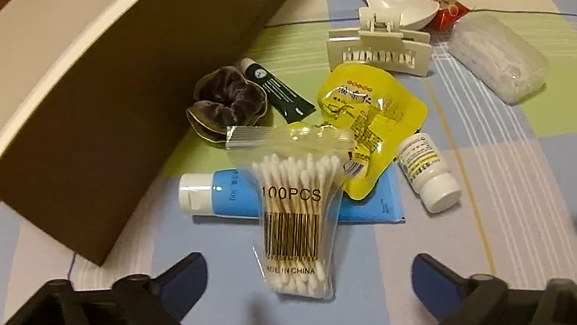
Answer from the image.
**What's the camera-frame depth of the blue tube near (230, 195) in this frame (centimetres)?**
21.6cm

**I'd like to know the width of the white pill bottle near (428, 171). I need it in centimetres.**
2.7cm

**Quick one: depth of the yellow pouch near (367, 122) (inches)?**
9.8in

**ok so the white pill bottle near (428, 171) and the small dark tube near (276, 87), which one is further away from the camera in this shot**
the small dark tube

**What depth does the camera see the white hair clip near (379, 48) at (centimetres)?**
28.0cm

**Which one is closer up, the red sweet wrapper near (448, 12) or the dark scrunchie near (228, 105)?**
the dark scrunchie

